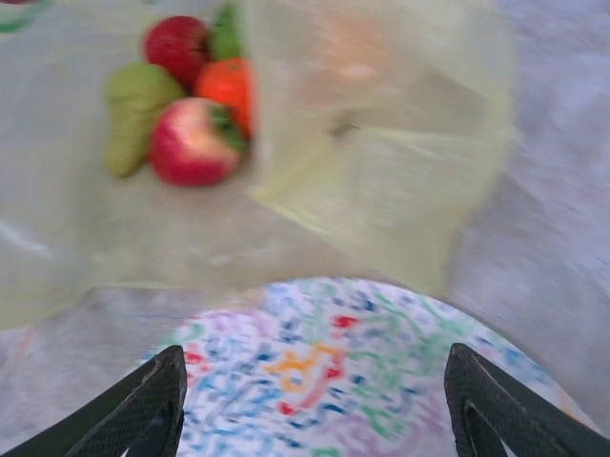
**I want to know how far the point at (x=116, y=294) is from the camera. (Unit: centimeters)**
24

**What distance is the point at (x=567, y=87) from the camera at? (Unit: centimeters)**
27

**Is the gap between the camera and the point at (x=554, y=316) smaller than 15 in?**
Yes.

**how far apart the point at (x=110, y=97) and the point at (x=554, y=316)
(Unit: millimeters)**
327

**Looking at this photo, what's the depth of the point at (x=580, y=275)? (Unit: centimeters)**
19

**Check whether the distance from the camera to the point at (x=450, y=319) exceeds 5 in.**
Yes.

